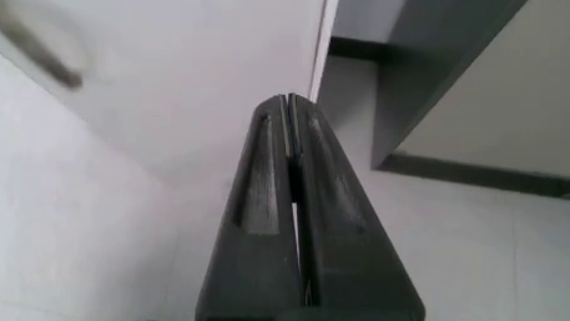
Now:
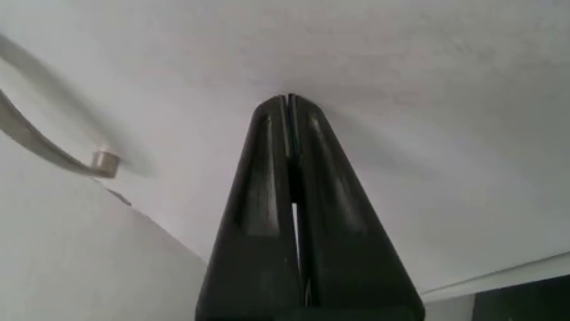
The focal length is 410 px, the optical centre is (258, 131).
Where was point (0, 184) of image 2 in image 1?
out of view
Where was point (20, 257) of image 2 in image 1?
[1, 181]
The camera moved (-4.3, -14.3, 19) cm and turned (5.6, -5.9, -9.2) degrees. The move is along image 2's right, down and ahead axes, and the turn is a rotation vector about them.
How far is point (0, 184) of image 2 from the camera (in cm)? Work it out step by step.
In image 1: out of view, so can't triangulate
Depth by eye ~ 96.1 cm
